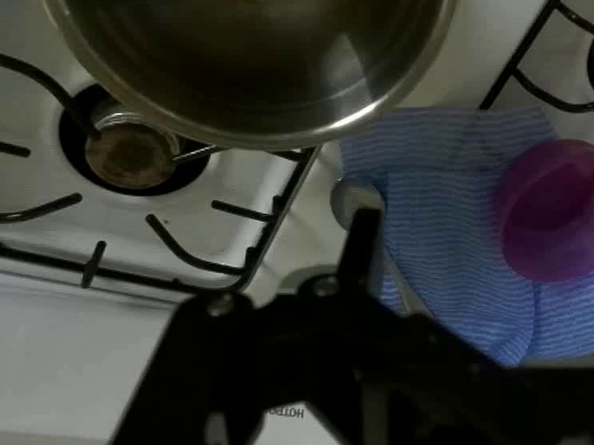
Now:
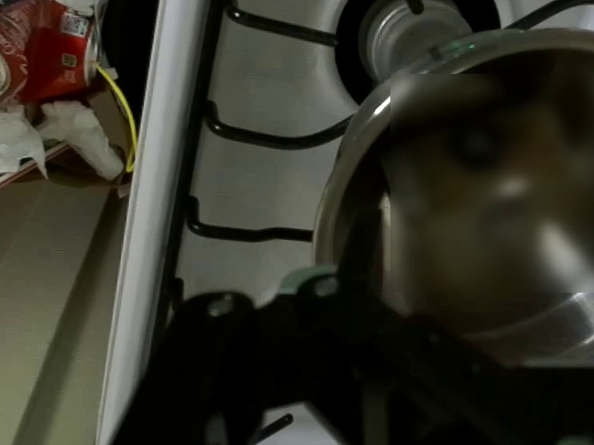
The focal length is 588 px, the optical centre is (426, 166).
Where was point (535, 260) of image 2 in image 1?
[319, 50]
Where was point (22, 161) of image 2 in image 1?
out of view
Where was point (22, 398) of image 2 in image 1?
out of view
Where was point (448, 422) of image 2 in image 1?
on the gripper
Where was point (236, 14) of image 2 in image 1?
out of view
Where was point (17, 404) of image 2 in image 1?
out of view
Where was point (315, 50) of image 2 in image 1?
out of view
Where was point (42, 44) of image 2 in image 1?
out of view
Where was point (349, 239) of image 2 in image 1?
on the gripper
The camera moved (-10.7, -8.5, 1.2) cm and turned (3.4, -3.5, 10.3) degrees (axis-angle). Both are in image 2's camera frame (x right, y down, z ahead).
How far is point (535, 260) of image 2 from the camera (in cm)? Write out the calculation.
Match in image 1: (319, 50)
Lens distortion: small
Without the rotation = (319, 50) rotated by (-3.4, 3.5, -10.3) degrees = (341, 104)
Parallax in x = 341 - 535 = -194 px
Pixels from centre = 341 - 426 = -85 px
Depth = (focal length * move right - pixels from centre * move ahead) / parallax = (588 * (-10.7) - (-85) * 1.2) / (-194) = (-6291.6 - (-102)) / (-194) = -6189.6 / (-194) = 31.9 cm
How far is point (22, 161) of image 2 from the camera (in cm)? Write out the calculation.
Match in image 1: out of view, so can't triangulate
Depth: about 53.8 cm
